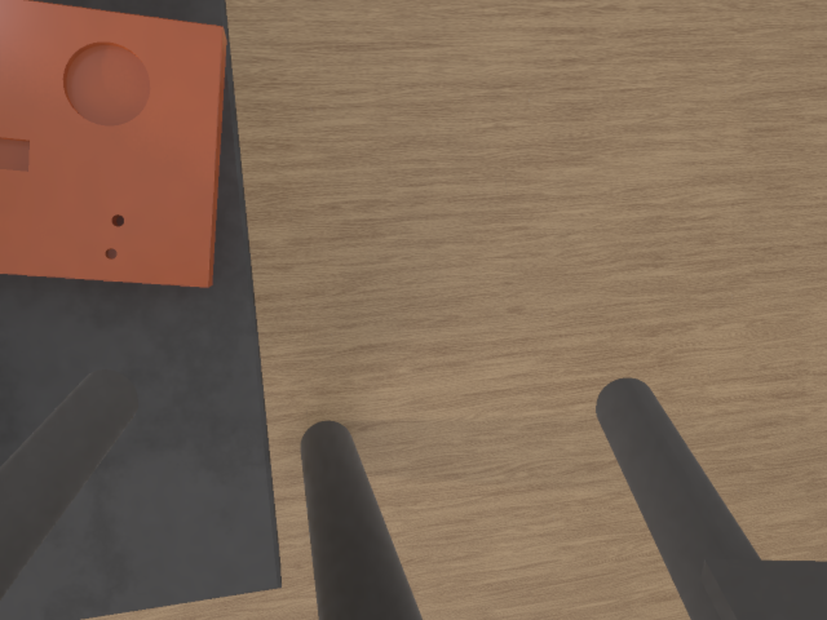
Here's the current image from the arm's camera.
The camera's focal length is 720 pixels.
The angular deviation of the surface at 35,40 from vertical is 90 degrees.
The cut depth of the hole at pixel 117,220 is 1.1 centimeters.
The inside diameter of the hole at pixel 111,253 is 0.6 centimeters.
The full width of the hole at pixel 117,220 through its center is 0.6 centimeters.
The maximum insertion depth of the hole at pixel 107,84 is 0.6 centimeters.
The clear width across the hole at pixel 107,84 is 4.1 centimeters.
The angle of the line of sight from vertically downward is 12 degrees.
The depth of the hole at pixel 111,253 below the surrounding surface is 0.6 centimeters.
